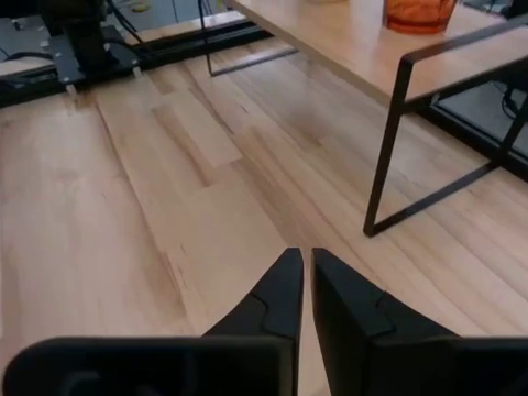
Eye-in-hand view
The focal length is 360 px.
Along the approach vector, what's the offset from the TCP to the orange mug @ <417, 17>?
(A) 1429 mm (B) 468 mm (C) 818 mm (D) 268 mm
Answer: (D) 268 mm
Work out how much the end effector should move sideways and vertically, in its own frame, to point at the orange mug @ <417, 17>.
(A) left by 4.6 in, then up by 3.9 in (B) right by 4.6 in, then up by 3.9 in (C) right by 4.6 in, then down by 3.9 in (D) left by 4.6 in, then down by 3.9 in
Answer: (B) right by 4.6 in, then up by 3.9 in
